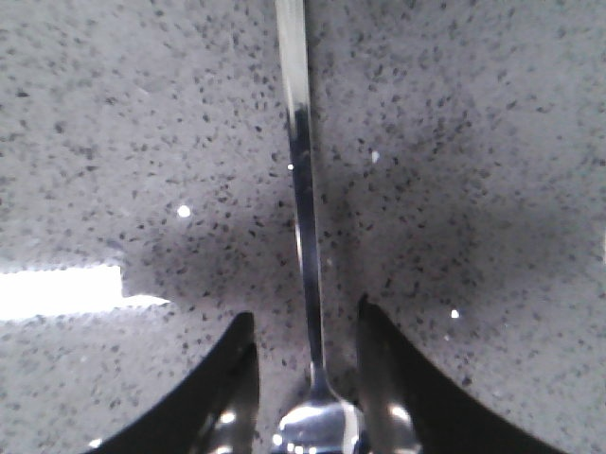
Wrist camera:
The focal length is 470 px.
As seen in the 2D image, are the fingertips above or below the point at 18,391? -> above
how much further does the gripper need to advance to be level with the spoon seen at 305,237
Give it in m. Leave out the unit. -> 0.041
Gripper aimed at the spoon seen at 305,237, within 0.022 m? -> yes
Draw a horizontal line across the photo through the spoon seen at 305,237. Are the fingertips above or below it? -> below
